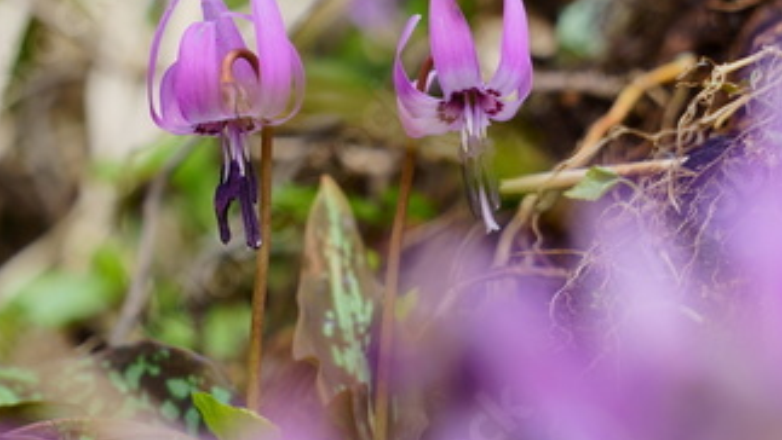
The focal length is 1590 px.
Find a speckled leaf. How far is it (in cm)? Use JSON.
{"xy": [335, 296], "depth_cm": 40.4}
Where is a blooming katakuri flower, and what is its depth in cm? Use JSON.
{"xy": [228, 88], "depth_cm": 34.8}
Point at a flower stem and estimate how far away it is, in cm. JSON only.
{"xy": [391, 308], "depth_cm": 37.1}
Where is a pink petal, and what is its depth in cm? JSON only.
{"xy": [272, 51], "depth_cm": 34.0}
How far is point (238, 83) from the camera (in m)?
0.351
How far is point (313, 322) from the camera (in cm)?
39.5
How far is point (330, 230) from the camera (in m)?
0.415
